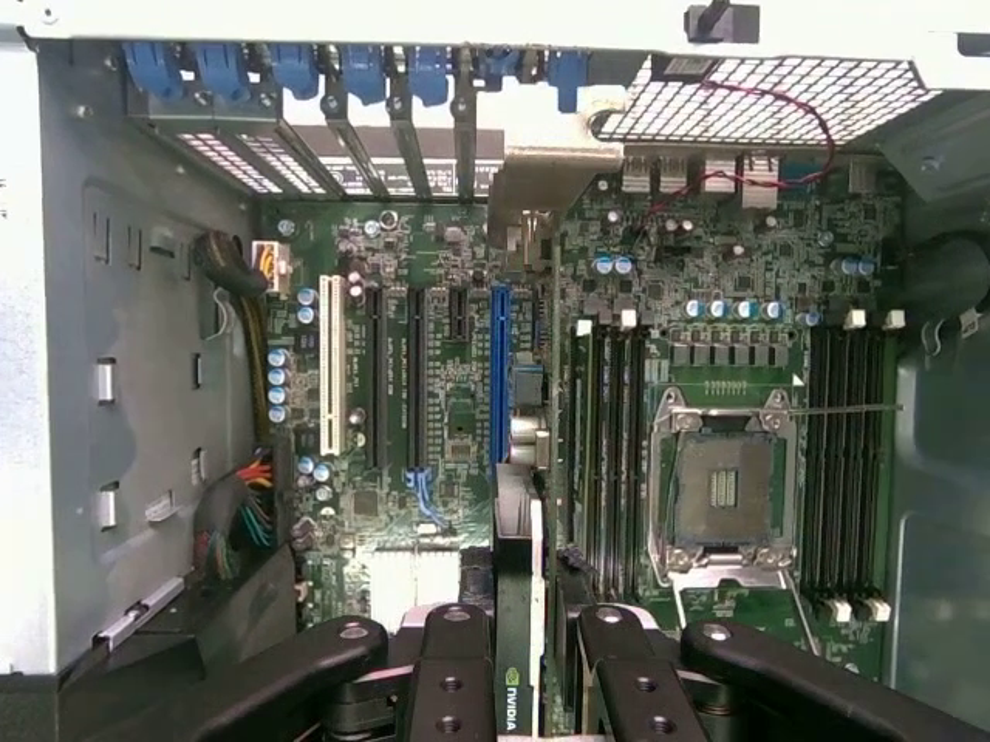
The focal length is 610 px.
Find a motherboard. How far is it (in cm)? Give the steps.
Location: (696, 348)
Edge pixels: (269, 404), (891, 432)
Apparent span = sqrt((891 - 269)^2 + (432 - 404)^2) = 623 px
Real span: about 31.8 cm
Distance from the camera = focal length * real span / apparent span = 610 * 31.8 / 623 = 31.1 cm
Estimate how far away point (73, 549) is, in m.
0.167
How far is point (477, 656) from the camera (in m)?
0.093
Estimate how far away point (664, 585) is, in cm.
31.1
